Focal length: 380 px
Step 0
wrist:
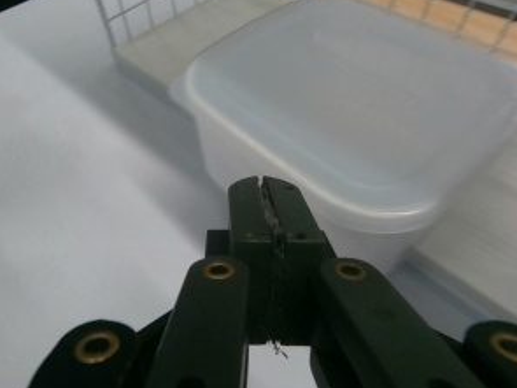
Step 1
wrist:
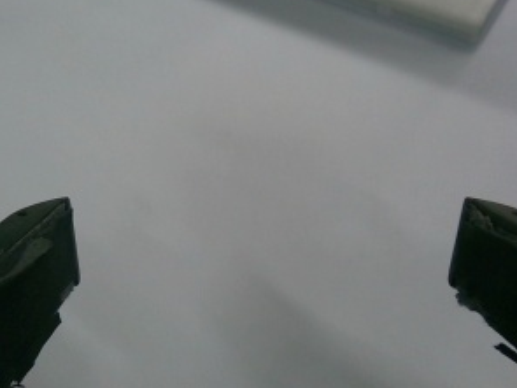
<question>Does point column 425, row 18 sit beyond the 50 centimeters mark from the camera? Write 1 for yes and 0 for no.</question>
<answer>0</answer>
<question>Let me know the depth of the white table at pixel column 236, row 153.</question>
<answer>19.8 centimeters</answer>
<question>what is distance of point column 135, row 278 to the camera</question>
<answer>15.7 centimeters</answer>
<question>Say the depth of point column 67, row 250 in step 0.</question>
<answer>20.6 centimeters</answer>
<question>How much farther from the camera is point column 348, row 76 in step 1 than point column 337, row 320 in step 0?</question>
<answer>17.2 centimeters</answer>
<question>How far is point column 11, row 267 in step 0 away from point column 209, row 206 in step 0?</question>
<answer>11.5 centimeters</answer>
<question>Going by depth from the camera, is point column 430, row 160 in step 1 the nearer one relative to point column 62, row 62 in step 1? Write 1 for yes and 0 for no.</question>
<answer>1</answer>
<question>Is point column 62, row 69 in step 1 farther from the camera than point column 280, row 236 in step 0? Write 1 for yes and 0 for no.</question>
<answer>1</answer>
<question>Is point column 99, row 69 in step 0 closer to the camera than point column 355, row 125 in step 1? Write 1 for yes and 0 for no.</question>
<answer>0</answer>
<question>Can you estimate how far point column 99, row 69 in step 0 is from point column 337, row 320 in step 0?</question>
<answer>30.6 centimeters</answer>
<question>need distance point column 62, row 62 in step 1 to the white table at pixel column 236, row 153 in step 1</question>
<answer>13.6 centimeters</answer>
